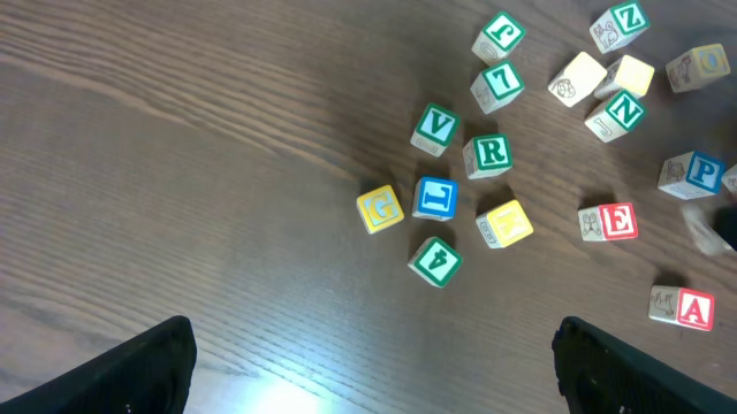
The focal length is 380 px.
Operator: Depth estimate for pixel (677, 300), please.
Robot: around 11.8 inches
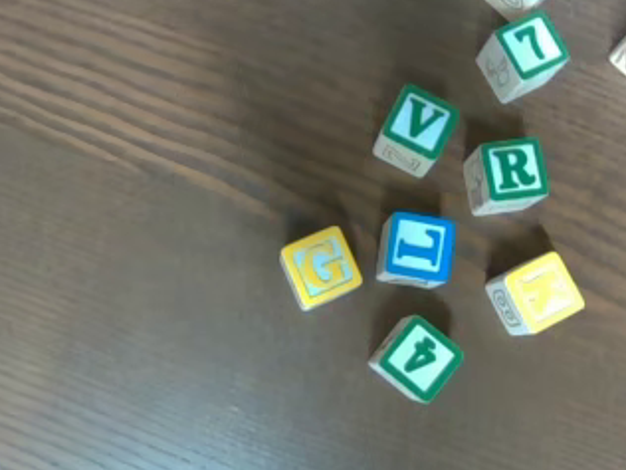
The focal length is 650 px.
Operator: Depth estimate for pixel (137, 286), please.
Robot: around 12.7 inches
